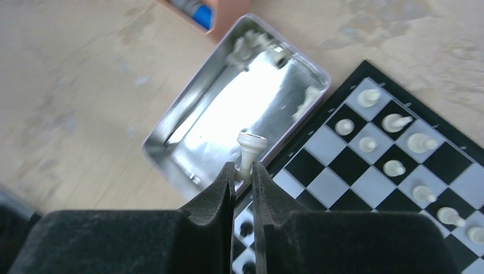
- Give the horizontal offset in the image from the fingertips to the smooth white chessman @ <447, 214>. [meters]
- 0.193 meters right
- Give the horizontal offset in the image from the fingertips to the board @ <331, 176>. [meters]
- 0.092 meters right
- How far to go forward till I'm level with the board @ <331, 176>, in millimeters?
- 53 millimeters
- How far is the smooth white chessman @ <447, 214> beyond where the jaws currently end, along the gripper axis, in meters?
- 0.009 meters
